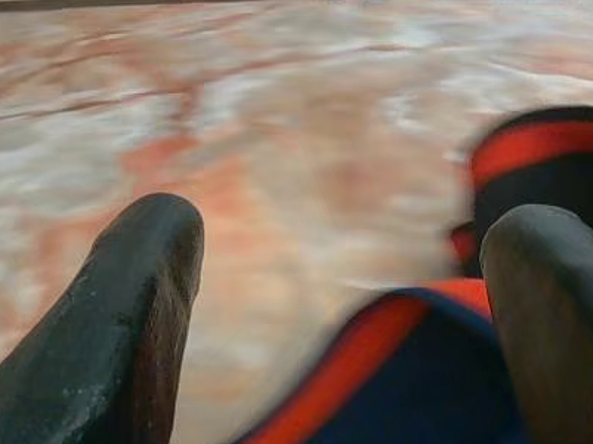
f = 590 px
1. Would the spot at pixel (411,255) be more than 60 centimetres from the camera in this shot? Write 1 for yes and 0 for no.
0
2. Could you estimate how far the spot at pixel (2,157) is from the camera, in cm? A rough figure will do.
About 39 centimetres
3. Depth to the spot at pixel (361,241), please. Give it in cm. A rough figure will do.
About 27 centimetres
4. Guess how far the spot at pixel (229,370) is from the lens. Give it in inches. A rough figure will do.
About 8 inches
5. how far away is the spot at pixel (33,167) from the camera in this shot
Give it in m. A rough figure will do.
About 0.37 metres
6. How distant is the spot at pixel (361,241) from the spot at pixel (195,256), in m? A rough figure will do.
About 0.17 metres
